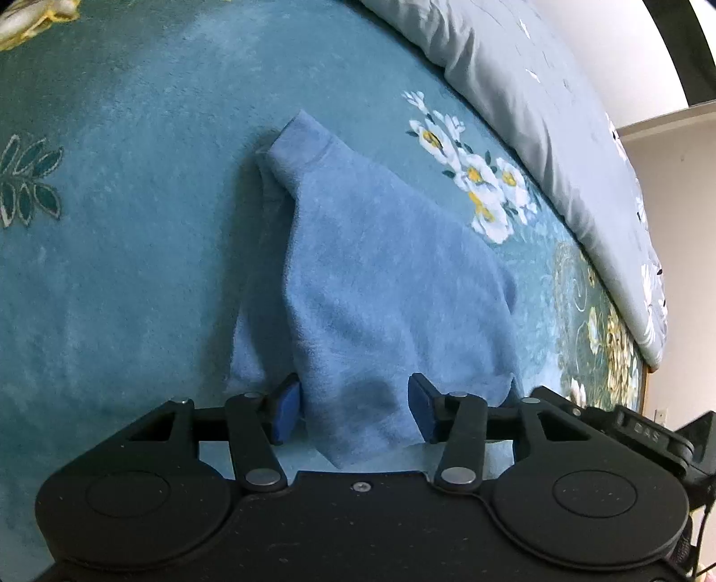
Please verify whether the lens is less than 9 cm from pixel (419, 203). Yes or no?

no

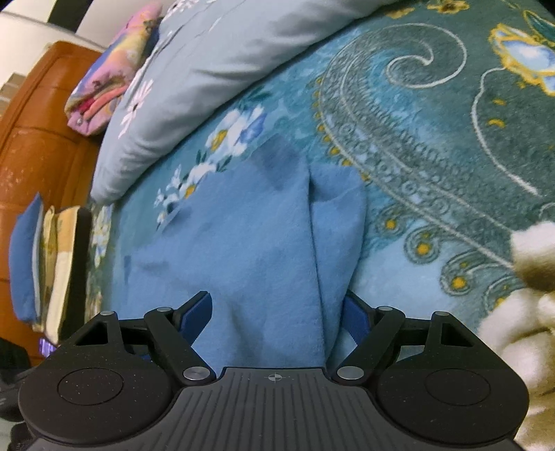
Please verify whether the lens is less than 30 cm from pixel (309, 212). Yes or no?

yes

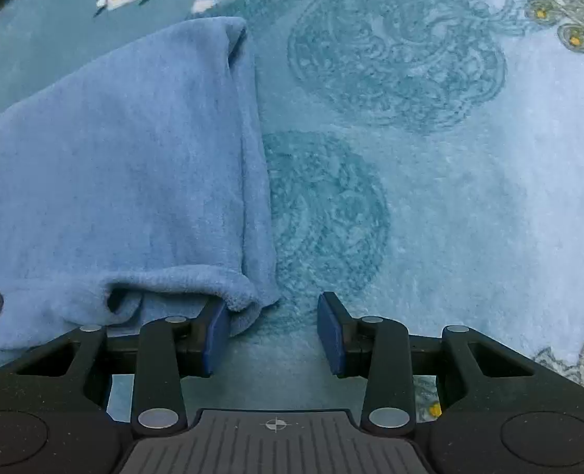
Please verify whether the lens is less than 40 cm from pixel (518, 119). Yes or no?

yes

